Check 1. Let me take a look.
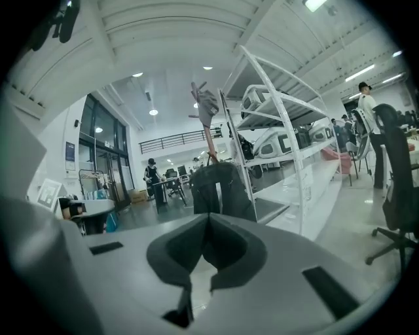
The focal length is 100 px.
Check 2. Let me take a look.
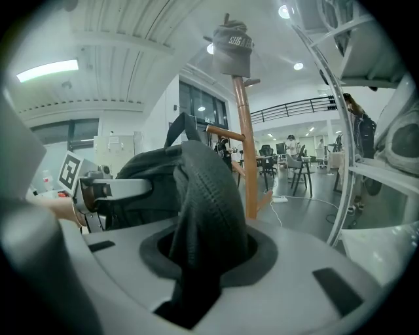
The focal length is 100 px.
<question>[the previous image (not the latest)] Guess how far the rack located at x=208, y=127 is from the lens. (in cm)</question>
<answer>59.1</answer>
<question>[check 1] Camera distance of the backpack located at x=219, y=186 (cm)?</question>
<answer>52.2</answer>
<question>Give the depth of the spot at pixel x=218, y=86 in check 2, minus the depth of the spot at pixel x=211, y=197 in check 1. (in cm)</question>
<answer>391.0</answer>
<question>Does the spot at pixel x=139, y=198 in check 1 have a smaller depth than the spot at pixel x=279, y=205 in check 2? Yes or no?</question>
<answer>No</answer>
